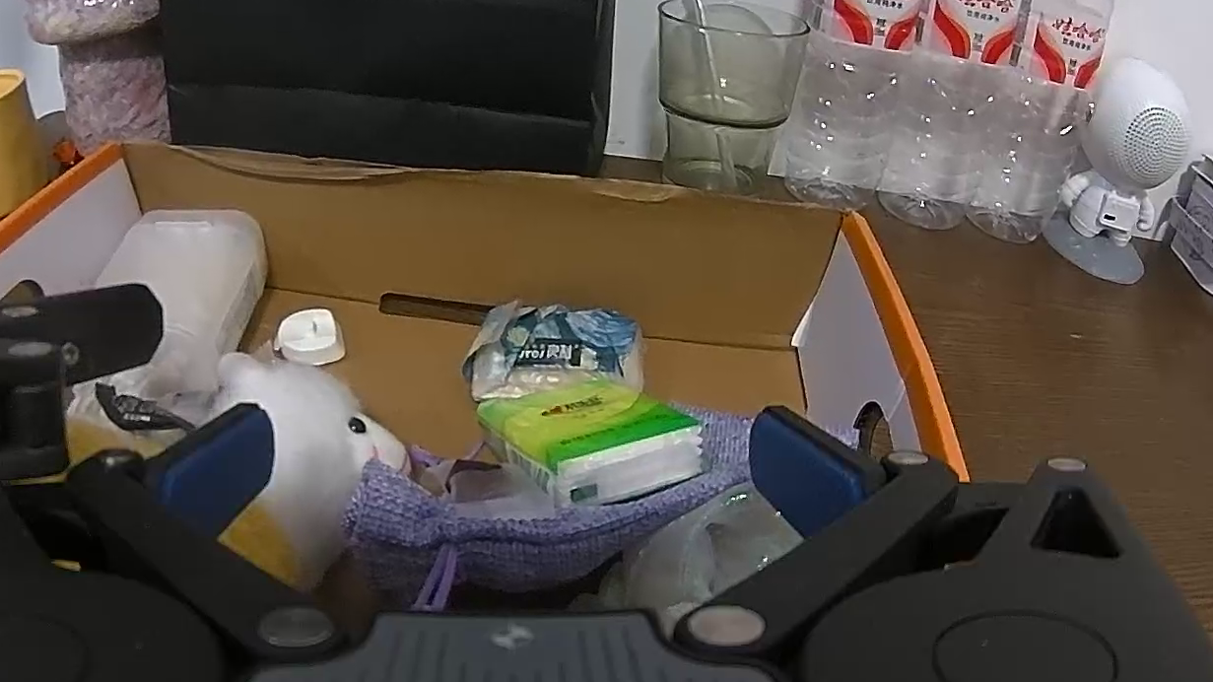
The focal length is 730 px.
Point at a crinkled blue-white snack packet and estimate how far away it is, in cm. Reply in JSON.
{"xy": [558, 346], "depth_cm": 27.2}
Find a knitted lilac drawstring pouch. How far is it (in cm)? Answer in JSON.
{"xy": [512, 530], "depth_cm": 16.4}
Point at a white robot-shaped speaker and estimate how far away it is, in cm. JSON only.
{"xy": [1124, 158], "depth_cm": 33.3}
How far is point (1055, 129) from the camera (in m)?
0.356
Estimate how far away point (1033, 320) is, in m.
0.325
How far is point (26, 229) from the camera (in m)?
0.253
